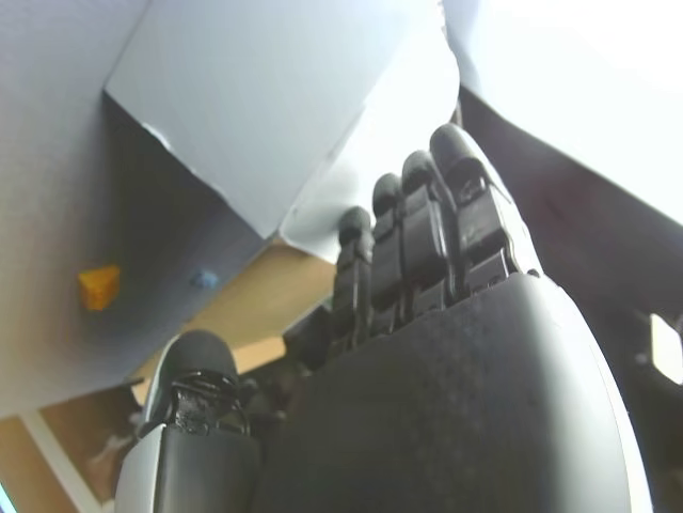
### depth of the surface at column 393, row 50
161 mm

### Any idea how far the surface at column 122, row 146 is from the surface at column 1, row 277?
132 mm

### How much distance separates the camera from the surface at column 122, row 146?
263 mm

### Is the surface at column 1, row 277 farther from the camera than the surface at column 403, row 27, or is it the other way around?
The surface at column 1, row 277

### Find the distance between the surface at column 149, row 312 and the camera.
412 mm

### At what distance from the camera does the surface at column 665, row 213 appear?
438 mm

### Could you estimate how far the surface at column 144, row 294 is from the camera?
387 mm

### Distance from the surface at column 393, row 50 to the surface at column 665, row 213?
459 mm

